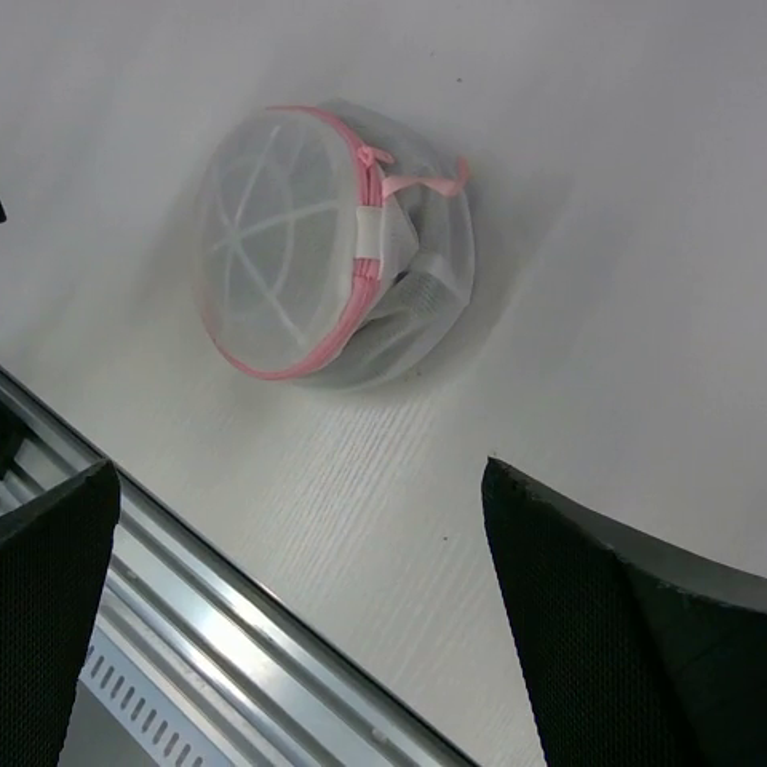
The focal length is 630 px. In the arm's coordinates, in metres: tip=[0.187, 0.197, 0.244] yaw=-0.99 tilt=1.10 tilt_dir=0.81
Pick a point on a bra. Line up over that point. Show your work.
Bra: at (413, 317)
Where the gripper would land: (464, 490)
Error right in the picture ≈ -0.013 m
Error up in the picture ≈ 0.090 m
Picture right, in the arm's axes = (cos(yaw), sin(yaw)) = (cos(-0.99), sin(-0.99)) = (0.549, -0.836)
Picture up, in the arm's axes = (-sin(yaw), cos(yaw)) = (0.836, 0.549)
Move = error right × picture right + error up × picture up = -0.013 × (0.549, -0.836) + 0.090 × (0.836, 0.549) = (0.068, 0.060) m
Target = tip + move = (0.187, 0.197) + (0.068, 0.060) = (0.255, 0.257) m
Length of the move = √(0.068² + 0.060²) = 0.091 m
Lined up to begin with (within 0.02 m)? 0.091 ≥ 0.02, so no
